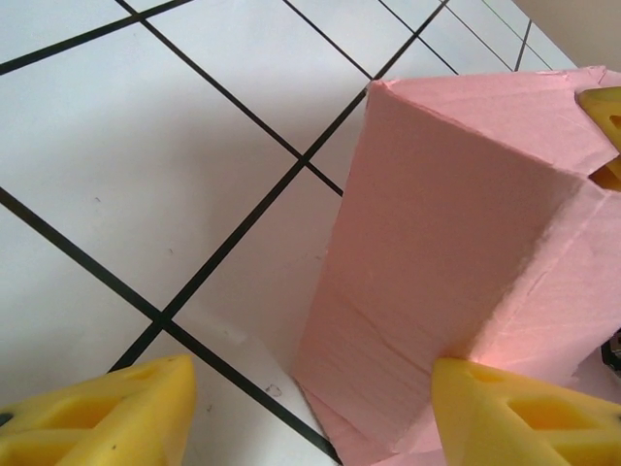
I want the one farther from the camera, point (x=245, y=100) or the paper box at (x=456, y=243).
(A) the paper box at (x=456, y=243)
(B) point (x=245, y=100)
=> (B)
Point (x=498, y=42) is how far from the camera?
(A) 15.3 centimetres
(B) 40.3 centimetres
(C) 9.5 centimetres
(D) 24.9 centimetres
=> (B)
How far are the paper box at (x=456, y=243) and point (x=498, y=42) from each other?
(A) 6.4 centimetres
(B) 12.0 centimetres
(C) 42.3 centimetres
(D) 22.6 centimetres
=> (C)
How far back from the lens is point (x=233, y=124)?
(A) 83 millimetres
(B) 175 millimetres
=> (B)
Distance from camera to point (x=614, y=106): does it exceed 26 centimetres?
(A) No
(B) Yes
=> (A)
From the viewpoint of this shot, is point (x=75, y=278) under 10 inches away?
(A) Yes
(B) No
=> (A)
